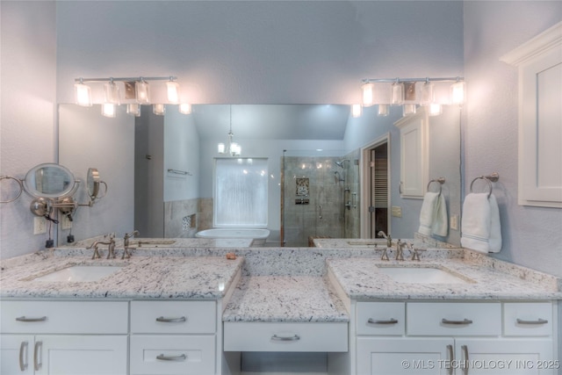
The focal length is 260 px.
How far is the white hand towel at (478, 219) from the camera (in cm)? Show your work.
Opposite edges: (482, 192), (483, 252)
Real size ≈ 35.2 cm
Size in pixels = √((483 - 482)² + (252 - 192)²) = 60 px
Distance from the camera = focal length × real size / size in pixels = 260 × 35.2 / 60 = 152.5 cm
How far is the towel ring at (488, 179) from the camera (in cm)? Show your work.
Opposite edges: (497, 173), (488, 198)
Real size ≈ 16.5 cm
Size in pixels = √((497 - 488)² + (198 - 173)²) = 27 px
Distance from the camera = focal length × real size / size in pixels = 260 × 16.5 / 27 = 158.9 cm
